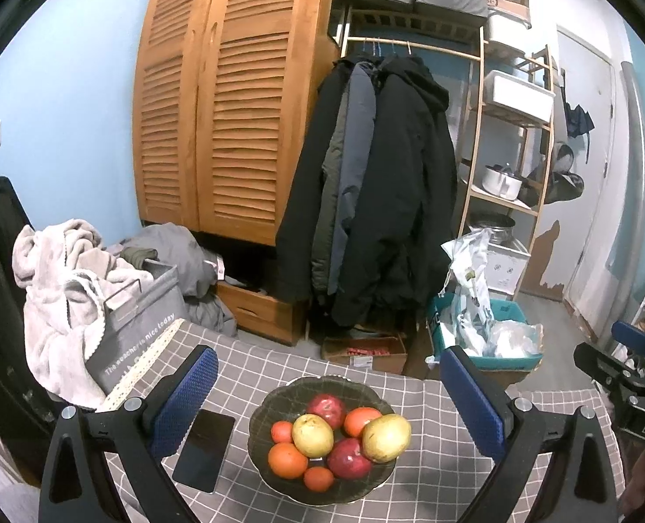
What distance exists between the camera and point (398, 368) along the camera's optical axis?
843 mm

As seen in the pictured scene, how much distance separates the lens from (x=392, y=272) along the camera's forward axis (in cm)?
76.2

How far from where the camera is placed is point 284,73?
0.598 meters

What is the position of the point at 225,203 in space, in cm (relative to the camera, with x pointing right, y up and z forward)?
(-32.0, 19.2, 83.4)

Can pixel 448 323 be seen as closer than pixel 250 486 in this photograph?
No

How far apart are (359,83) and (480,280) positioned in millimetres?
662

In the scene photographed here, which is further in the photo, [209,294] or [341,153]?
[209,294]

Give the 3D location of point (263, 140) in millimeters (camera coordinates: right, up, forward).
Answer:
(-170, 351, 707)

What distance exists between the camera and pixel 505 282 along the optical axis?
0.791 metres

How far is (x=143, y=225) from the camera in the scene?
1038 mm

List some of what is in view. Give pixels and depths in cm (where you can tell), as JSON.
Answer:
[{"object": "grey checked table", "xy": [417, 499]}, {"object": "cardboard box", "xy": [364, 355], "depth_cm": 89.0}, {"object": "dark glass bowl", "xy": [285, 397]}, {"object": "black phone", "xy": [205, 451], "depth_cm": 32.8}, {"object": "grey laundry bag", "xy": [137, 324], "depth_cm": 46.3}, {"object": "teal bin", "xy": [487, 350], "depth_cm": 62.7}]

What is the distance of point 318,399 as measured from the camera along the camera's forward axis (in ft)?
1.319

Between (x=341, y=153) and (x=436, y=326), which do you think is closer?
(x=341, y=153)

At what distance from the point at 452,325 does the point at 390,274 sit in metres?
0.241

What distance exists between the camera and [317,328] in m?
1.038

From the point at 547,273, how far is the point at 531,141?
114.7cm

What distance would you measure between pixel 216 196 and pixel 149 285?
432 millimetres

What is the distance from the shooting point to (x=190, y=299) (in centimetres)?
85.4
